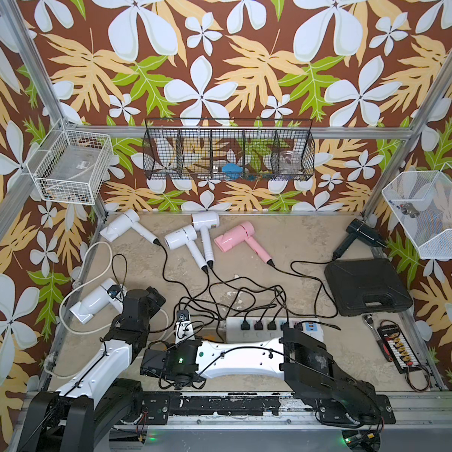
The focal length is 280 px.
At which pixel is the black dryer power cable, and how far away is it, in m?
(332, 260), 1.072 m
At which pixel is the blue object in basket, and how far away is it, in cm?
(233, 171), 95.7 cm
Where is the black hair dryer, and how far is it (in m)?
(356, 228), 1.112 m
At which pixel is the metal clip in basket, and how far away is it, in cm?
(409, 209), 87.0 cm
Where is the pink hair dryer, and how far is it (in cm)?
(243, 232), 109.3 cm
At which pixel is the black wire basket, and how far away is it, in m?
(255, 150), 0.999 m
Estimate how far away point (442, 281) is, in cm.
83.7
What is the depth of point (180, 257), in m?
1.084
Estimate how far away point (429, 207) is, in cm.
89.1
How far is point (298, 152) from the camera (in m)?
0.990
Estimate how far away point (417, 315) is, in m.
0.954
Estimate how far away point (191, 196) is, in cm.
120.3
